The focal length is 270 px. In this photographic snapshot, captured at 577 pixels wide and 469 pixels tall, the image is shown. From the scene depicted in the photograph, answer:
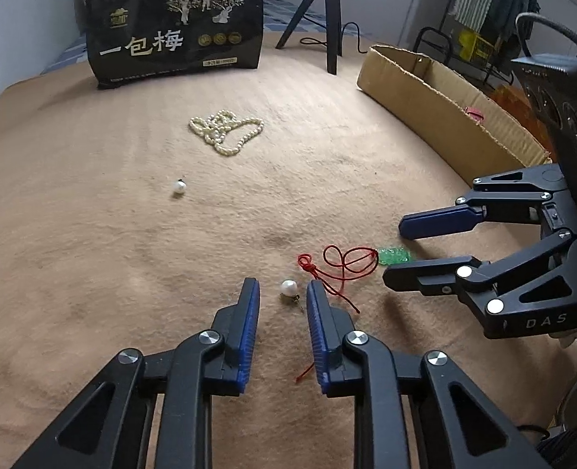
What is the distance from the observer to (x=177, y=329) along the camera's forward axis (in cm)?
12.1

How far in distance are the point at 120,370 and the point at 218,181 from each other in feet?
0.471

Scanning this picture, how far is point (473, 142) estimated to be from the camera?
19.9 centimetres

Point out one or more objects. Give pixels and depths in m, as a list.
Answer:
- small white pearl earring [288, 287]: 0.140 m

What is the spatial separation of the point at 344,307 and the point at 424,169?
166 mm

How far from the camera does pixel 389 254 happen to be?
0.165m

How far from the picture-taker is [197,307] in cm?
12.9

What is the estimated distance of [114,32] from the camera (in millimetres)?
200

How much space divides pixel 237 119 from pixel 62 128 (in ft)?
0.670

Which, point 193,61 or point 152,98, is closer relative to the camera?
point 152,98

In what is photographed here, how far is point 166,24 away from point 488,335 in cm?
40.6

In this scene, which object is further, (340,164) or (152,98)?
(152,98)

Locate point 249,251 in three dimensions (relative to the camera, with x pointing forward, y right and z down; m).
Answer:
(0.153, -0.023, 0.010)

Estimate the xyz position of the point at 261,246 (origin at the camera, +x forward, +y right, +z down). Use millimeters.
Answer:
(156, -16, 7)

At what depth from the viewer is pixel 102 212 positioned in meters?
0.149

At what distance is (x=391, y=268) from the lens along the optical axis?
0.451ft

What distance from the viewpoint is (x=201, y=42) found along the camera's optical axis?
0.256 metres
